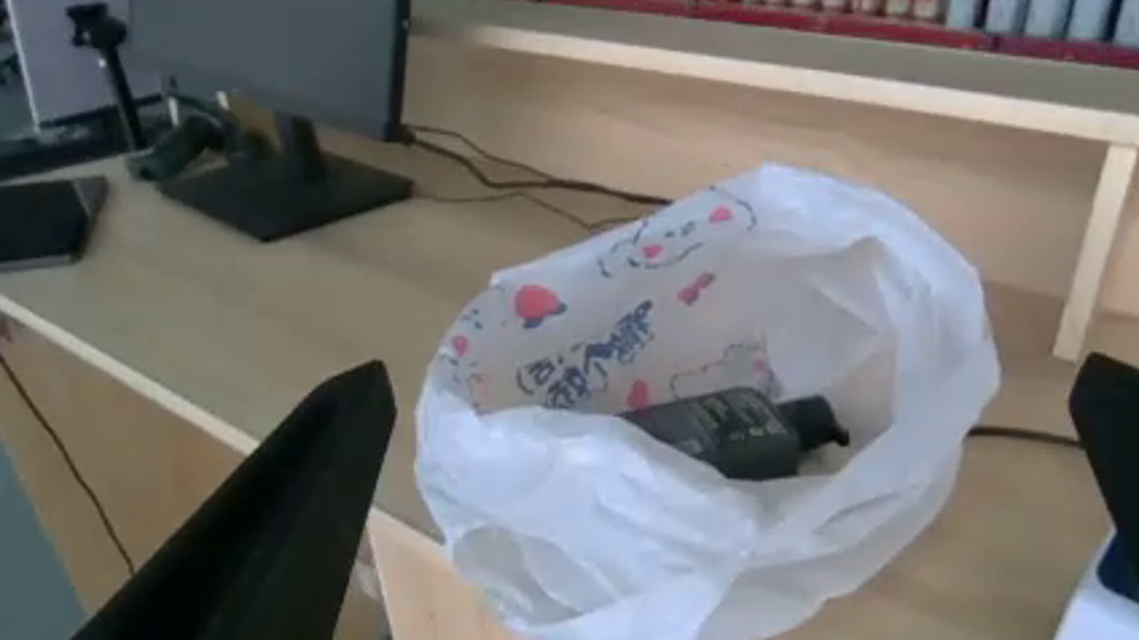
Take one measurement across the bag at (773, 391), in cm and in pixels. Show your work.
Actual size ≈ 27.8 cm
Edge pixels: (447, 540), (981, 297)
Size in pixels = √((981 - 447)² + (540 - 297)²) = 587 px
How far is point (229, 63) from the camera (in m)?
0.844
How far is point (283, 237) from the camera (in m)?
0.794
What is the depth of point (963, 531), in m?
0.445
